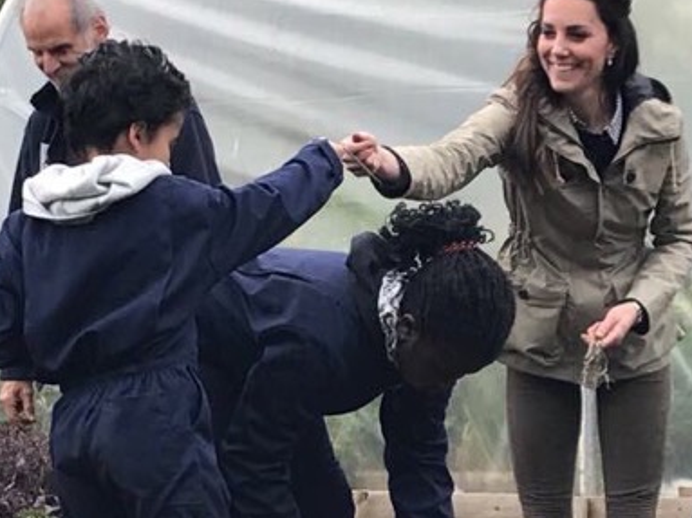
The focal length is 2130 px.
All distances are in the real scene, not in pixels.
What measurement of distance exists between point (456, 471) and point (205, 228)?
4249mm

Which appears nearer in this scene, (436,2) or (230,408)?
(230,408)

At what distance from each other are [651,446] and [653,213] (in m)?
0.57

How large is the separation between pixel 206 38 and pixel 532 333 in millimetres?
4167

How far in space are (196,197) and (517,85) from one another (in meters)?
1.36

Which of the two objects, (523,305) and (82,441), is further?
(523,305)

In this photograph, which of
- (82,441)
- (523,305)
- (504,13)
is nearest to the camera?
(82,441)

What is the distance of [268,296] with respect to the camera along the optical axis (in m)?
4.39

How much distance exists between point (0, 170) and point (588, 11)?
15.7ft

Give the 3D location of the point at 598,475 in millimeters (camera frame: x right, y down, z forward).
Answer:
(916, 784, 7657)

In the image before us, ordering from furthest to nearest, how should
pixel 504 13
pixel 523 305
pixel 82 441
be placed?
pixel 504 13
pixel 523 305
pixel 82 441

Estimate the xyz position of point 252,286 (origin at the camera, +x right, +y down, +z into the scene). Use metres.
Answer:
(-0.19, 0.06, 4.42)

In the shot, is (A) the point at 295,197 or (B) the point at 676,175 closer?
(A) the point at 295,197

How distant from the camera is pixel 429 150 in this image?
4.76 metres

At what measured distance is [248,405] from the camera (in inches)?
169

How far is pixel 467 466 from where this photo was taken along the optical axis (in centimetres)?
804

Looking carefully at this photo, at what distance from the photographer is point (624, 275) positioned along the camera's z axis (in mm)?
5074

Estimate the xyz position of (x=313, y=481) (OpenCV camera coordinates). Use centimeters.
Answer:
(-7, 49, 470)

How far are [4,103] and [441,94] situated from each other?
2228mm

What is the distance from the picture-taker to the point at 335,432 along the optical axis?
836 cm

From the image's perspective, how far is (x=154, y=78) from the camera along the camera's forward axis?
407cm

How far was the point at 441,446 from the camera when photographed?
4.56m

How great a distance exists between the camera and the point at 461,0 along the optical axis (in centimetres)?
830
